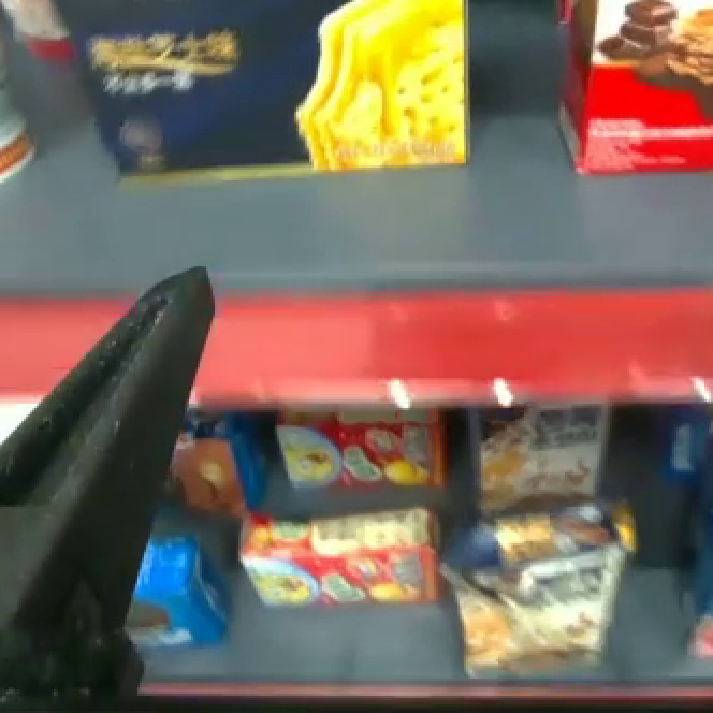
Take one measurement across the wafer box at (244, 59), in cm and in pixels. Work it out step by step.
True size ≈ 15.5 cm
Opposite edges: (78, 59), (464, 59)
Size in the image = 464 - 78 = 386 px
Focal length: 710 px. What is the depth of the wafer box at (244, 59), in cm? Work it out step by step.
Distance = focal length · true size / size in the image = 710 · 15.5 / 386 = 28.5 cm
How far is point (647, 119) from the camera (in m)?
0.297
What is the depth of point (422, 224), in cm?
29.3
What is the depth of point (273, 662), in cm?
56.7
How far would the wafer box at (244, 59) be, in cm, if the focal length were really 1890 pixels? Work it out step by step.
Distance = focal length · true size / size in the image = 1890 · 15.5 / 386 = 75.9 cm
